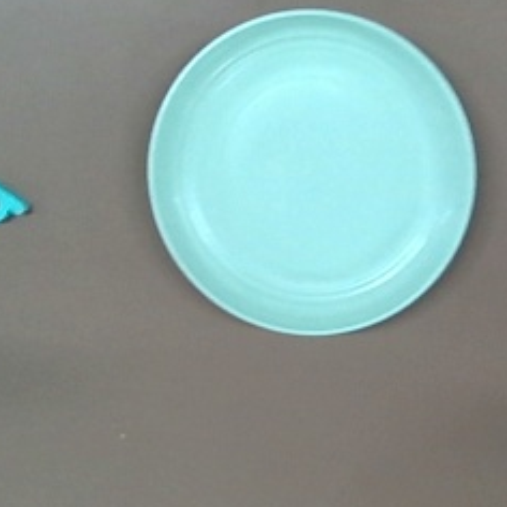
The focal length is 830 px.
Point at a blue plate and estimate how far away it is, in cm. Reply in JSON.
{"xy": [310, 140], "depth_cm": 52.2}
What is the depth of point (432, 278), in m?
0.520
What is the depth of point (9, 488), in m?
0.589
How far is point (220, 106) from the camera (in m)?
0.515
